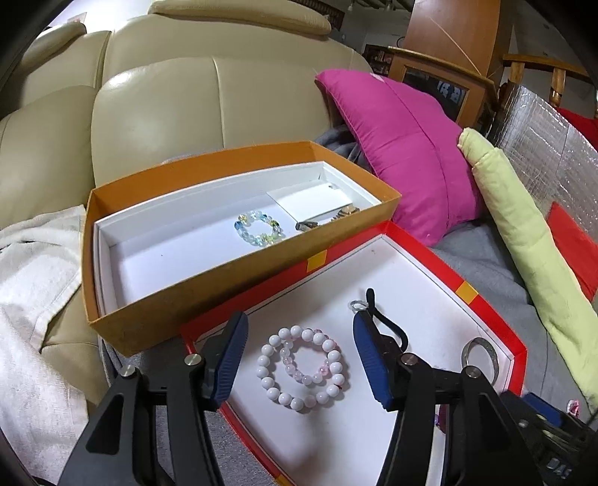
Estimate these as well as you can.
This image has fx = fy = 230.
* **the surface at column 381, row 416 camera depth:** 137 millimeters.
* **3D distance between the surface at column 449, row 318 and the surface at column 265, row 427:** 217 millimeters.
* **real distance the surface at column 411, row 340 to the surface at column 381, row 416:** 81 millimeters.
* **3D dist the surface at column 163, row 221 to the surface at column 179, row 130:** 158 millimeters.
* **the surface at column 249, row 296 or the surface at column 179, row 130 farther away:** The surface at column 179, row 130.
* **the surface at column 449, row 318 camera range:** 213 millimeters.
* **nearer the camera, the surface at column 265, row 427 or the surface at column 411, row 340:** The surface at column 265, row 427.
